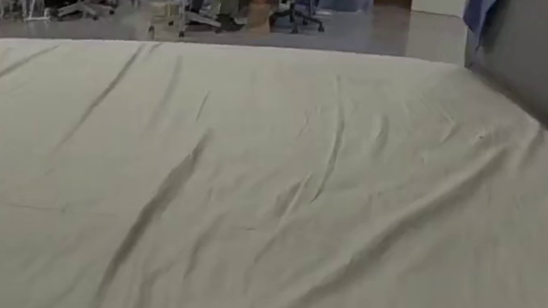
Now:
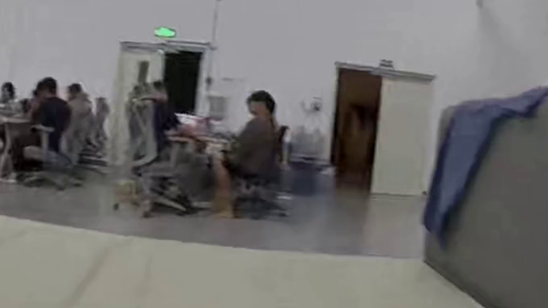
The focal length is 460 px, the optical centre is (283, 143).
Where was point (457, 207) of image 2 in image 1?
[501, 4]
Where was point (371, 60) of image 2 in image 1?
out of view
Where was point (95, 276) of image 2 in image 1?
[121, 79]
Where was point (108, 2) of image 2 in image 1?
out of view
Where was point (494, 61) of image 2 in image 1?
out of view
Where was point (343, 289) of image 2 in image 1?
[379, 84]
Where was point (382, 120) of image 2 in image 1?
out of view
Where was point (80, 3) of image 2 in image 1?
out of view
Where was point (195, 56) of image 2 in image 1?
out of view
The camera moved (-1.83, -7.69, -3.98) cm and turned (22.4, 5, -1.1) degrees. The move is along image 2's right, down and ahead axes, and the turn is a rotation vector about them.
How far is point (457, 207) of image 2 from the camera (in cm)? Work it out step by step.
In image 1: (501, 4)
Lens distortion: too large to triangulate
Depth ≈ 116.8 cm
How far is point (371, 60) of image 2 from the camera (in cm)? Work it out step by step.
In image 1: out of view, so can't triangulate
Depth ≈ 739.7 cm
